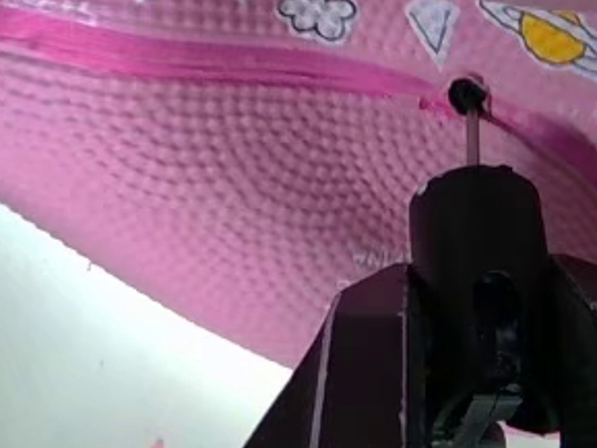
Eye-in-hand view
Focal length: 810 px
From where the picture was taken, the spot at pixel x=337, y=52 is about 4.6 inches away.
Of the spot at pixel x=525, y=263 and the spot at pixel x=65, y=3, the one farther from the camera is the spot at pixel x=65, y=3.
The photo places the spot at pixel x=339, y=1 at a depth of 4.4 inches.
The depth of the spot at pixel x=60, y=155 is 4.7 inches.
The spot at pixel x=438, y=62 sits 4.4 inches from the camera.
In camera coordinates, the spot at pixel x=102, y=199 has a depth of 4.8 inches.
